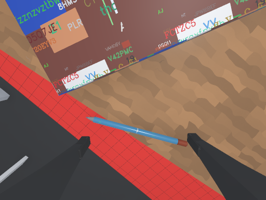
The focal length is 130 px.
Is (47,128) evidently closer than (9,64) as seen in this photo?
No

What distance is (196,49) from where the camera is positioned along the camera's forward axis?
0.14 meters

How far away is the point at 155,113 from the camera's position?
0.523ft

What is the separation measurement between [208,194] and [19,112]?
4.680 feet

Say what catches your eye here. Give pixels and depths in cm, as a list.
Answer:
- pen (138, 131): 15.9 cm

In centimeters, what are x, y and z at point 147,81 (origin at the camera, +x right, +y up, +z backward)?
(1.6, 2.2, -15.0)

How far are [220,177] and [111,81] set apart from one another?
13.0cm

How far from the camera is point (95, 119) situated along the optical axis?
0.16 m

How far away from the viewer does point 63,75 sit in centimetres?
11.4

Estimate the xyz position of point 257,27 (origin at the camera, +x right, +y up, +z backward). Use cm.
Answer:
(12.8, 7.4, -13.3)

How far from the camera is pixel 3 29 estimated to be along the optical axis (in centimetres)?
14.1

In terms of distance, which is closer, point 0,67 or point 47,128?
point 0,67

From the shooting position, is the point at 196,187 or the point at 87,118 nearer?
the point at 87,118

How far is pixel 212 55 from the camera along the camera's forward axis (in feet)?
0.46

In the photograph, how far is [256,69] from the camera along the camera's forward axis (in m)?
0.14

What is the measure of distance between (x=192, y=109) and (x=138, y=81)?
2.91 inches

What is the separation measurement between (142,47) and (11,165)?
1.78 m

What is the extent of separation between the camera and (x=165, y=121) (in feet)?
0.53
